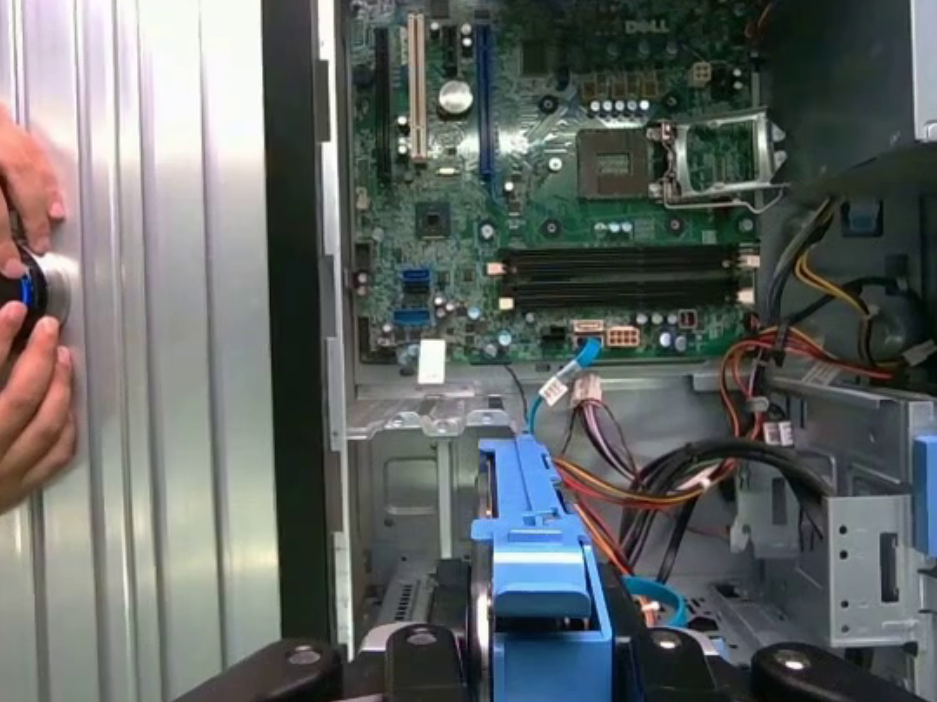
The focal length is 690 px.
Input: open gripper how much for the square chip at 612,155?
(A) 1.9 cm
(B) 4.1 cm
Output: B
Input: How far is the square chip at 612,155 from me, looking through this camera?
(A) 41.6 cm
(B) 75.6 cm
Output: A
